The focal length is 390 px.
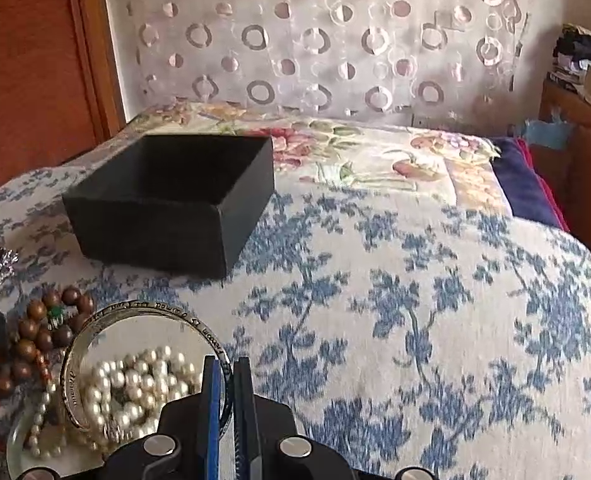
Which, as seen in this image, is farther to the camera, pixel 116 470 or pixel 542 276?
pixel 542 276

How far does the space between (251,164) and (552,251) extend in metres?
0.272

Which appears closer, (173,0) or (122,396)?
(122,396)

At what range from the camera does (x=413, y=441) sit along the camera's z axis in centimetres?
16.5

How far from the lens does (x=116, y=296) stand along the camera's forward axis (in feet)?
0.795

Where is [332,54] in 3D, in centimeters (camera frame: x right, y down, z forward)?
(23.2, -99.2, 192.1)

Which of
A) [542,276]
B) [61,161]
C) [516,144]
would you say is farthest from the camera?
[516,144]

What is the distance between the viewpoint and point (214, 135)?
334mm

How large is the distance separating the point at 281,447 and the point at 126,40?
8.257ft

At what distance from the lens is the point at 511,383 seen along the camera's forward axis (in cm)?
18.9

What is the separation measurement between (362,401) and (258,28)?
2118mm

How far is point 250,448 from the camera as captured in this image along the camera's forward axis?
7.6cm

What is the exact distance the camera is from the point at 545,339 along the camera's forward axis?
0.215 metres

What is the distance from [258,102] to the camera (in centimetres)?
213.7

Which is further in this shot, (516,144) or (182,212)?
(516,144)

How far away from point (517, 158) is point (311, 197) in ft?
3.764

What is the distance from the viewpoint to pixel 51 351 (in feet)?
0.641

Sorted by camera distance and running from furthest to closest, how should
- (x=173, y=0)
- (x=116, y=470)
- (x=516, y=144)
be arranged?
1. (x=173, y=0)
2. (x=516, y=144)
3. (x=116, y=470)

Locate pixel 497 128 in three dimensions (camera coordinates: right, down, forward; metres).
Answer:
(1.148, -0.626, 1.902)

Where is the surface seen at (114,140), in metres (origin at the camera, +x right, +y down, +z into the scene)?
(-0.607, -0.356, 1.204)

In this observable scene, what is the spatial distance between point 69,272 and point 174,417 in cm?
22.9

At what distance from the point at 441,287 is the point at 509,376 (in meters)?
0.081

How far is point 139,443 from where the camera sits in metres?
0.070
